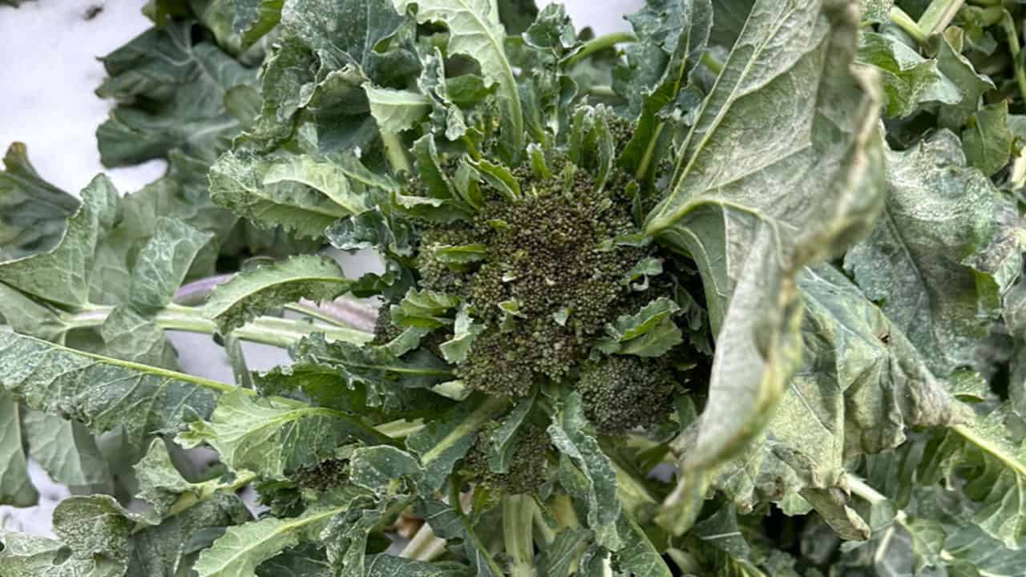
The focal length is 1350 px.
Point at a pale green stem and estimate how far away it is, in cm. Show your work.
Location: (244, 332)
Edges: (70, 314), (369, 336)
Size in the image = √((369 − 70)² + (336 − 314)²) = 300 px
Real size ≈ 15.3 cm
Depth = focal length × real size / size in the image = 1350 × 15.3 / 300 = 68.8 cm
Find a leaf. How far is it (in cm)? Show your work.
Location: (838, 397)
Edges: (743, 510), (890, 324)
Size in the image = √((890 − 743)² + (510 − 324)²) = 237 px
Real size ≈ 9.4 cm
Depth = focal length × real size / size in the image = 1350 × 9.4 / 237 = 53.5 cm
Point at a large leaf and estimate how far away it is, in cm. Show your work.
Location: (933, 252)
Edges: (929, 139), (939, 373)
Size in the image = √((939 − 929)² + (373 − 139)²) = 234 px
Real size ≈ 10.1 cm
Depth = focal length × real size / size in the image = 1350 × 10.1 / 234 = 58.3 cm
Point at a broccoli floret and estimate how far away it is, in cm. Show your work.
Location: (537, 278)
Edges: (467, 385), (594, 183)
Size in the image = √((594 − 467)² + (385 − 183)²) = 239 px
Real size ≈ 10.2 cm
Depth = focal length × real size / size in the image = 1350 × 10.2 / 239 = 57.6 cm
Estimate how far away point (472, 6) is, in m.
0.605
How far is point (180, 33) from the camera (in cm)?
78.3
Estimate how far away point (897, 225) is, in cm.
57.9
